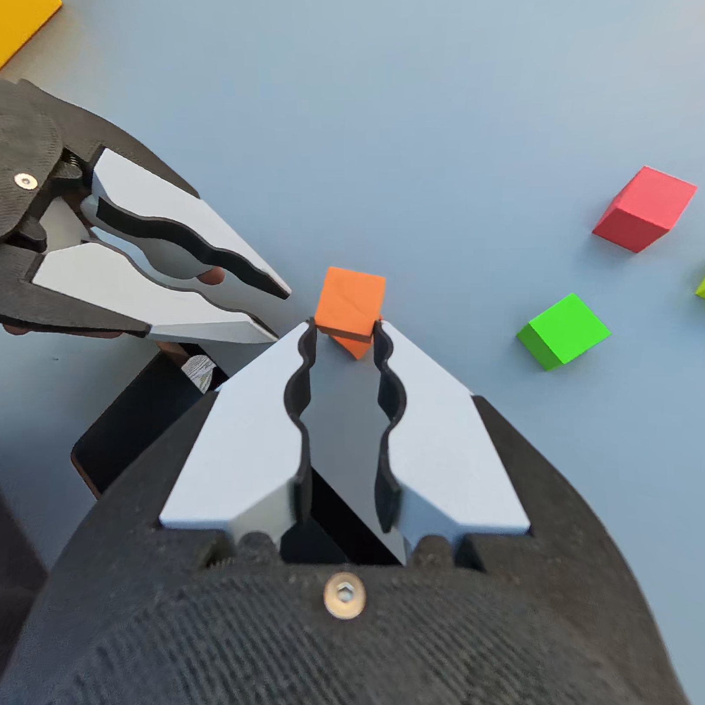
the spot at (x=431, y=143) observed depth: 22.4 cm.
farther from viewpoint the spot at (x=56, y=417) vs the spot at (x=485, y=305): The spot at (x=56, y=417).
sensor-to-spot at (x=535, y=321) distance: 17.0 cm.
farther of the spot at (x=702, y=142) and the spot at (x=253, y=145): The spot at (x=253, y=145).
the spot at (x=653, y=45) observed depth: 20.9 cm.
